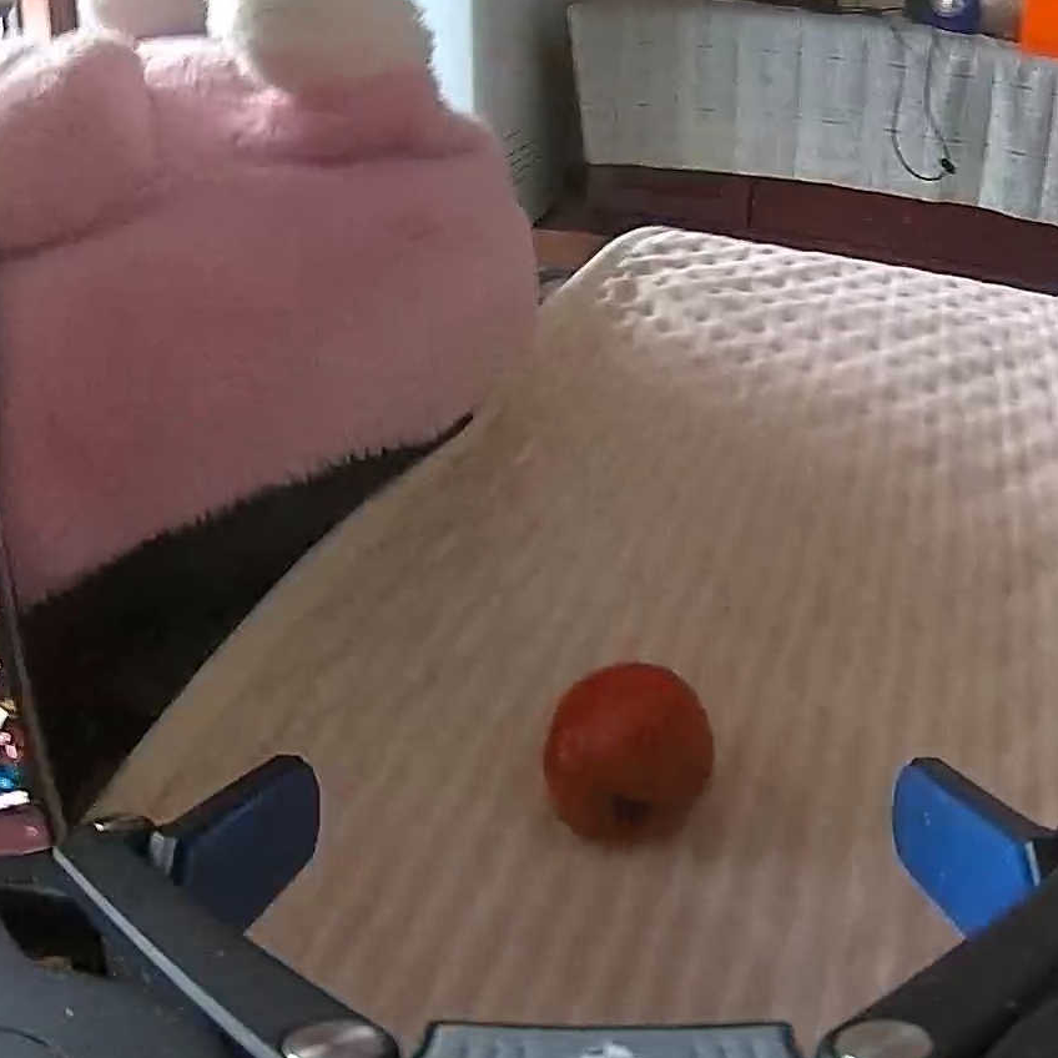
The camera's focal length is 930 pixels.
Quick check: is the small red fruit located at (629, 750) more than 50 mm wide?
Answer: No.
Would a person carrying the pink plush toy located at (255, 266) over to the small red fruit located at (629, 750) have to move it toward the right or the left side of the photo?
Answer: Right.
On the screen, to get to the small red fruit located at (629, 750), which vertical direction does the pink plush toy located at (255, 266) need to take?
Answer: Down.
